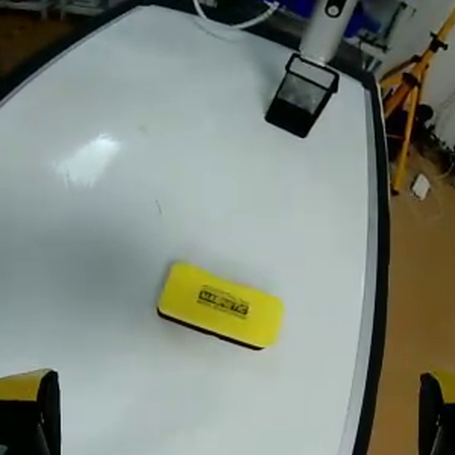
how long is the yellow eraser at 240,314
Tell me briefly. My estimate is 0.111 m.
